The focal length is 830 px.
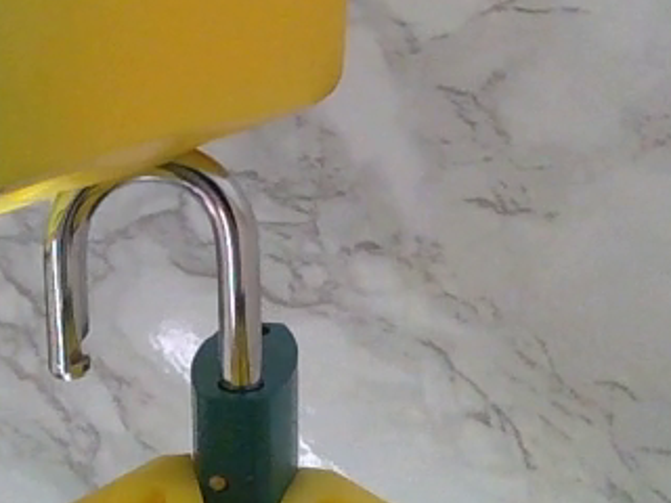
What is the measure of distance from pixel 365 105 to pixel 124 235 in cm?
6.7

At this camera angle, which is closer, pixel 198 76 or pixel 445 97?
pixel 198 76

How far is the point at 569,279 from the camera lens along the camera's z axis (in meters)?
0.161

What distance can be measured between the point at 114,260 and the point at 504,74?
10.0cm

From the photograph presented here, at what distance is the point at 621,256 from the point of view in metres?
0.158

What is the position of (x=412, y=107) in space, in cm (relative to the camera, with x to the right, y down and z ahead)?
(1.6, -3.0, 17.3)

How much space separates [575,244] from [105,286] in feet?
0.353

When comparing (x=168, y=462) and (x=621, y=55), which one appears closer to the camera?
(x=168, y=462)

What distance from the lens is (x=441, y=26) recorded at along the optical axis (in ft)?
0.564

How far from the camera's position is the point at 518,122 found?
166 millimetres

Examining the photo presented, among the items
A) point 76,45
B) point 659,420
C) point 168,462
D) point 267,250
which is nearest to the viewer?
point 76,45

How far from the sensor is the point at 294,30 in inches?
2.76

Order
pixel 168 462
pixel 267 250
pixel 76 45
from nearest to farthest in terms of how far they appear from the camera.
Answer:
pixel 76 45 < pixel 168 462 < pixel 267 250

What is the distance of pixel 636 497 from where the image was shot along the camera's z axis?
0.512 feet

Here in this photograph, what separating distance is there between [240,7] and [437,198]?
0.109 m

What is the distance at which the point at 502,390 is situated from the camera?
0.541ft

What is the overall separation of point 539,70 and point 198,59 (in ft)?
0.379

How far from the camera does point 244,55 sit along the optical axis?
6.6 cm

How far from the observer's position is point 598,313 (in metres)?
0.159

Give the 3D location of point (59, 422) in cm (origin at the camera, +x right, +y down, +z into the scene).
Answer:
(-6.8, 4.2, 20.1)

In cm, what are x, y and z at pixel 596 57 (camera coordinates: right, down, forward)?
(4.9, -3.7, 16.1)

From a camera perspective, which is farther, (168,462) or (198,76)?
(168,462)

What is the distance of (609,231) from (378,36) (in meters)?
0.061
